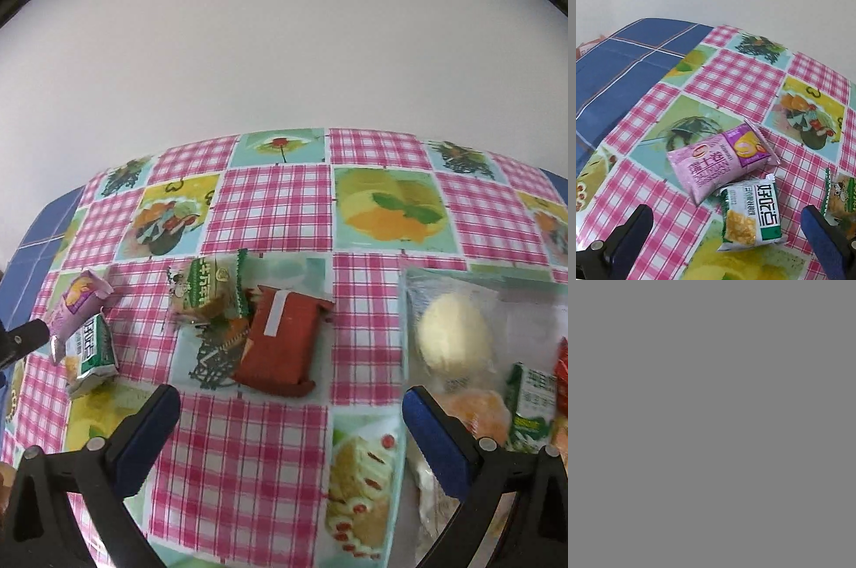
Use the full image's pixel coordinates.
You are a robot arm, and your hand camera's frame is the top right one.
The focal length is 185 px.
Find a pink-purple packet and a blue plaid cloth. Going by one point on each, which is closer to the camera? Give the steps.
Pink-purple packet: at (720, 158), depth ~ 17.3 cm
Blue plaid cloth: at (586, 75), depth ~ 26.8 cm
Comparison: 17.3 < 26.8
Answer: pink-purple packet
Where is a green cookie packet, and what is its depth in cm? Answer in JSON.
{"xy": [845, 198], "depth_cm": 17.8}
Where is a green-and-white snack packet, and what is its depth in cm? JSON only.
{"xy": [752, 216], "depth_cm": 15.8}
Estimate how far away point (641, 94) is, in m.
0.247
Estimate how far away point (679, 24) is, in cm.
37.0
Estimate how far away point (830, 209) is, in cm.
18.3
